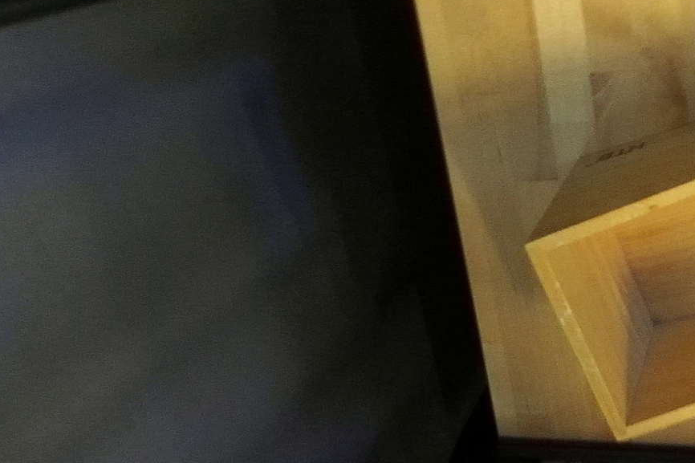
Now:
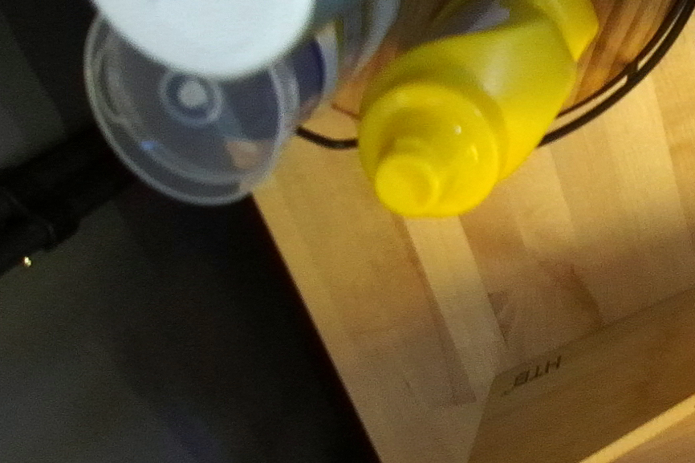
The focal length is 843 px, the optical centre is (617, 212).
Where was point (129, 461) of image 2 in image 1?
[237, 189]
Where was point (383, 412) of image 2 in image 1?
[471, 179]
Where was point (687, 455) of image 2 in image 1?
out of view
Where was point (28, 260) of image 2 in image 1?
out of view
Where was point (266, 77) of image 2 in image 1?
out of view
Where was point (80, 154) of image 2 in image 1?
out of view
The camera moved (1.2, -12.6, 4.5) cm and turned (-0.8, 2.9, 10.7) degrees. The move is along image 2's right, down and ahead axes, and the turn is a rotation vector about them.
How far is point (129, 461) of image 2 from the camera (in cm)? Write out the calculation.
Same point in image 1: (237, 189)
Lens distortion: small
Without the rotation = (237, 189) rotated by (0.8, -2.9, -10.7) degrees = (186, 253)
Shift in y = 253 - 461 = -208 px
Pixels from centre = 253 - 212 = 41 px
Depth = (focal length · move down - pixels from centre · move ahead) / shift = (843 · (-12.6) - 41 · 4.5) / (-208) = (-10621.8 - 184.5) / (-208) = -10806.3 / (-208) = 52.0 cm
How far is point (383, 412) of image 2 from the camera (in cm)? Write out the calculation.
Same point in image 1: (471, 179)
Lens distortion: small
Without the rotation = (471, 179) rotated by (0.8, -2.9, -10.7) degrees = (422, 199)
Shift in y = 199 - 412 = -213 px
Pixels from centre = 199 - 212 = -13 px
Depth = (focal length · move down - pixels from centre · move ahead) / shift = (843 · (-12.6) - (-13) · 4.5) / (-213) = (-10621.8 - (-58.5)) / (-213) = -10563.3 / (-213) = 49.6 cm
